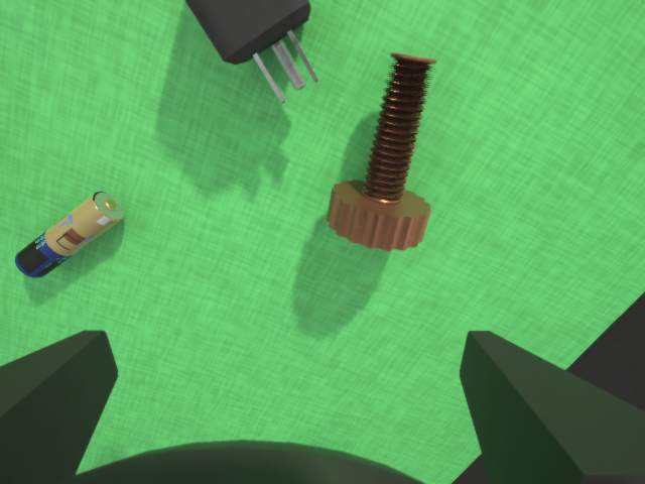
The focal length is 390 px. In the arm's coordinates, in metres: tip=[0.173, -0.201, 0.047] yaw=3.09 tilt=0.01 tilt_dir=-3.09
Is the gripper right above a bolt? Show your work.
Bolt: pixel (386, 177)
Going straight down, the gripper lands at: (298, 243)
Offset right in the picture ≈ 0.034 m
Offset up in the picture ≈ 0.040 m
Picture right, in the arm's axes = (cos(yaw), sin(yaw)) = (cos(3.09), sin(3.09)) = (-0.999, 0.052)
Picture up, in the arm's axes = (-sin(yaw), cos(yaw)) = (-0.052, -0.999)
Move = offset right × picture right + offset up × picture up = 0.034 × (-0.999, 0.052) + 0.040 × (-0.052, -0.999) = (-0.036, -0.038) m
Target = tip + move = (0.173, -0.201) + (-0.036, -0.038) = (0.137, -0.239) m
Distance to move = √((-0.036)² + (-0.038)²) = 0.052 m
Lined up (within 0.02 m)? 0.052 ≥ 0.02, so no
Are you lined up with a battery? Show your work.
Battery: pixel (70, 235)
Going straight down, the gripper lands at: (298, 243)
Offset right in the picture ≈ -0.093 m
Offset up in the picture ≈ 0.011 m
Picture right, in the arm's axes = (cos(yaw), sin(yaw)) = (cos(3.09), sin(3.09)) = (-0.999, 0.052)
Picture up, in the arm's axes = (-sin(yaw), cos(yaw)) = (-0.052, -0.999)
Move = offset right × picture right + offset up × picture up = -0.093 × (-0.999, 0.052) + 0.011 × (-0.052, -0.999) = (0.092, -0.016) m
Target = tip + move = (0.173, -0.201) + (0.092, -0.016) = (0.265, -0.217) m
Distance to move = √(0.092² + (-0.016)²) = 0.093 m
Lined up (within 0.02 m)? 0.093 ≥ 0.02, so no
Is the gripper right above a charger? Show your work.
Charger: pixel (255, 29)
Going straight down, the gripper lands at: (298, 243)
Offset right in the picture ≈ -0.008 m
Offset up in the picture ≈ 0.086 m
Picture right, in the arm's axes = (cos(yaw), sin(yaw)) = (cos(3.09), sin(3.09)) = (-0.999, 0.052)
Picture up, in the arm's axes = (-sin(yaw), cos(yaw)) = (-0.052, -0.999)
Move = offset right × picture right + offset up × picture up = -0.008 × (-0.999, 0.052) + 0.086 × (-0.052, -0.999) = (0.004, -0.086) m
Target = tip + move = (0.173, -0.201) + (0.004, -0.086) = (0.177, -0.287) m
Distance to move = √(0.004² + (-0.086)²) = 0.086 m
Lined up (within 0.02 m)? 0.086 ≥ 0.02, so no
